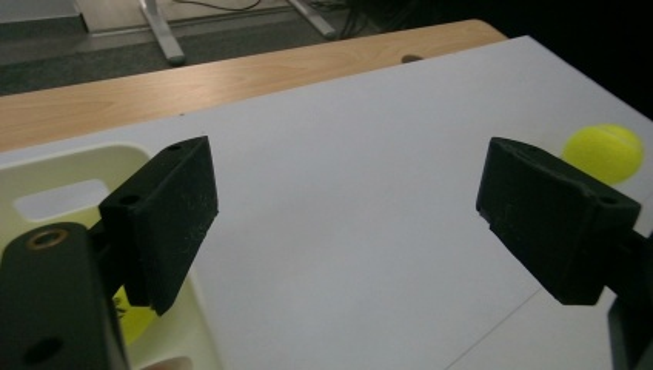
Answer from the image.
Seen from the camera, pixel (130,68) lies at a depth of 1.329 meters.
The distance of pixel (422,130) from pixel (576,211) is about 0.319 meters.
For pixel (233,168) versus pixel (524,47), the deeper object is pixel (524,47).
